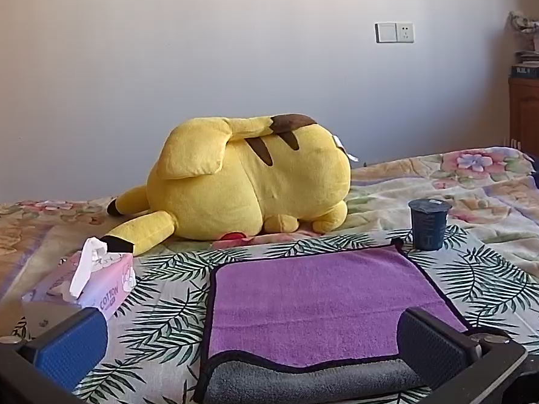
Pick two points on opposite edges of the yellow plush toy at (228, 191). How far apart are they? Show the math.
True size ≈ 21.2 cm
Edges: (220, 118), (233, 232)
Apparent size = √((233 − 220)² + (232 − 118)²) = 115 px
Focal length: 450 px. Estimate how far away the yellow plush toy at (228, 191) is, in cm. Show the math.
Distance = focal length × true size ÷ apparent size = 450 × 21.2 ÷ 115 = 83.0 cm
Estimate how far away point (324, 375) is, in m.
0.39
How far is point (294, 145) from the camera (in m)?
0.83
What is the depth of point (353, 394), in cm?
36.4
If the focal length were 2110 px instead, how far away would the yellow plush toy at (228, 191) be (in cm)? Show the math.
Distance = focal length × true size ÷ apparent size = 2110 × 21.2 ÷ 115 = 389.0 cm
